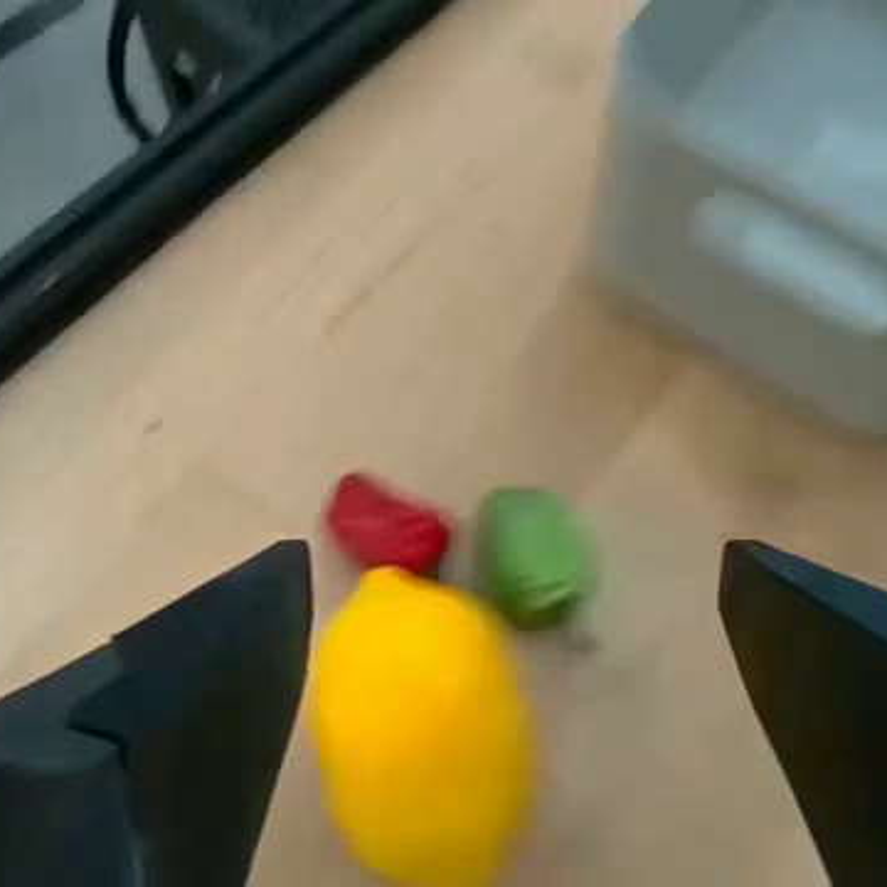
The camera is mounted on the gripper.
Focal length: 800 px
How far apart are the jaw tips and the red berry at pixel x=385, y=523?
(A) 9.8 centimetres (B) 20.1 centimetres
Answer: A
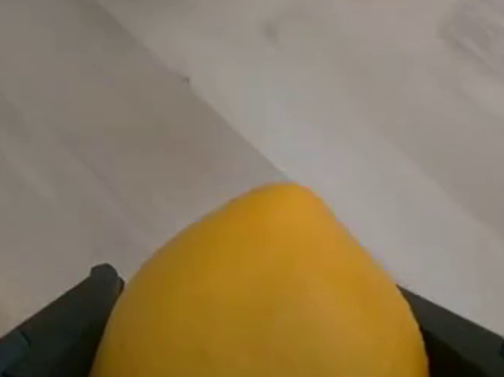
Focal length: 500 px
How far apart are the jaw tips and the orange-yellow fruit at pixel x=262, y=341?
(A) 4.5 centimetres (B) 17.8 centimetres (C) 9.0 centimetres (D) 35.4 centimetres
Answer: A
